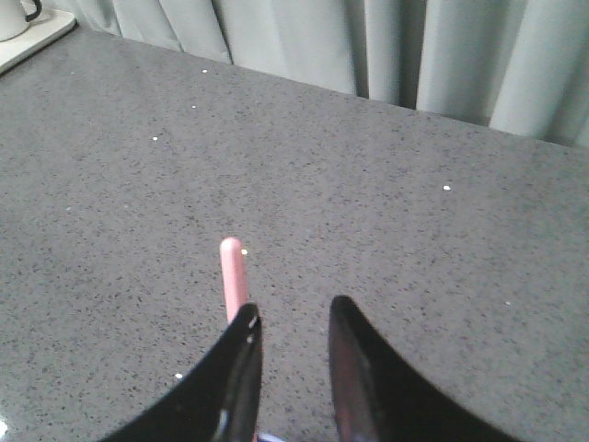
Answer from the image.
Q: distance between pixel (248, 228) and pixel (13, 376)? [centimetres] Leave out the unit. 23.1
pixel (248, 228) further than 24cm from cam yep
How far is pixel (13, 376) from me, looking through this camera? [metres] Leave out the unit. 0.376
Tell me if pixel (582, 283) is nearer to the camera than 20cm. nope
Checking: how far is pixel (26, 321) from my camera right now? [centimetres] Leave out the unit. 40.9
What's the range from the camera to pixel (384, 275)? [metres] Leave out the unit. 0.388
